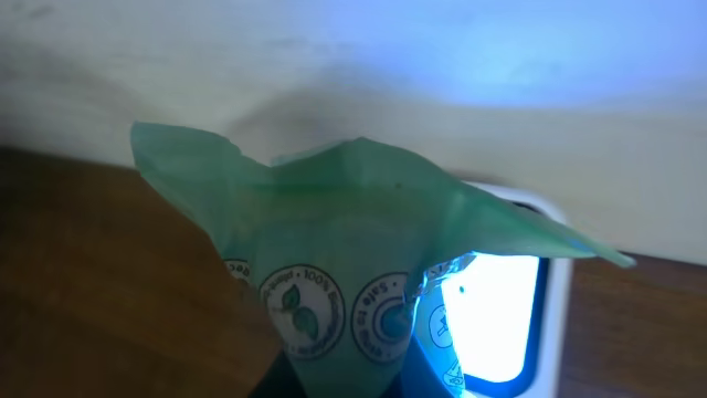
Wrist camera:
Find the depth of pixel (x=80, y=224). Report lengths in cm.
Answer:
Pixel (x=80, y=224) sits about 36.8 cm away.
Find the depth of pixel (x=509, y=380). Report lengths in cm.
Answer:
Pixel (x=509, y=380) sits about 15.3 cm away.
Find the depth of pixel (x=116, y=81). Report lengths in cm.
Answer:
Pixel (x=116, y=81) sits about 29.4 cm away.
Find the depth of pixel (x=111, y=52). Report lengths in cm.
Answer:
Pixel (x=111, y=52) sits about 26.7 cm away.
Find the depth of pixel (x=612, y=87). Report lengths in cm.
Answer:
Pixel (x=612, y=87) sits about 16.0 cm away.
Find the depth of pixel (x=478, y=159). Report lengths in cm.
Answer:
Pixel (x=478, y=159) sits about 22.6 cm away.
